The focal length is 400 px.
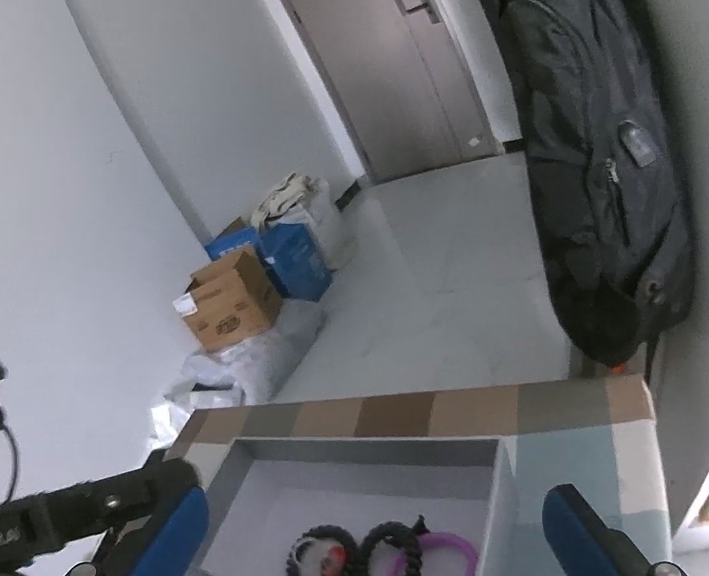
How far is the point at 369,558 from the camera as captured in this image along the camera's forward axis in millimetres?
191

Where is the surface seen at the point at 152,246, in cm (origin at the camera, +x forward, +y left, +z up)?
(118.9, 65.2, 15.9)

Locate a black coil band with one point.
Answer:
[294,573]

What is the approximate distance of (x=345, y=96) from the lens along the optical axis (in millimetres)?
2300

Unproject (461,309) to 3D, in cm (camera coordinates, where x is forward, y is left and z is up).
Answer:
(110.5, -30.1, -5.6)

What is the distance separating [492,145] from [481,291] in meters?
1.439

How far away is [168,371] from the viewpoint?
1.156 meters

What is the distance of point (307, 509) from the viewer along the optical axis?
0.246 metres

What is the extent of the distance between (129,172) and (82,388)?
691 millimetres

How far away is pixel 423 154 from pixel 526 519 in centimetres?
242.6

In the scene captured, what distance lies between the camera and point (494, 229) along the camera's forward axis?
4.721 ft

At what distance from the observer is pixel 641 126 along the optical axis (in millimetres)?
250

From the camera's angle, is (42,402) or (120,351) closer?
(42,402)

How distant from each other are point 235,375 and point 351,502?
95.5 cm

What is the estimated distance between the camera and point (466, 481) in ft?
0.625

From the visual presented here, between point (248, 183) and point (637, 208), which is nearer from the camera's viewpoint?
point (637, 208)

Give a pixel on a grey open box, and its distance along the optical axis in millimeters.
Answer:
(501, 484), 151 millimeters

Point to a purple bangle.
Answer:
[462,552]

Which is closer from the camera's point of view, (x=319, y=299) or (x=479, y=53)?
(x=319, y=299)

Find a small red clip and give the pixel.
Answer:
(332, 559)

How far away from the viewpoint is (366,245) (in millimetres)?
1778

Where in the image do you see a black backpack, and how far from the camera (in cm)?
(595, 133), 26.2 cm
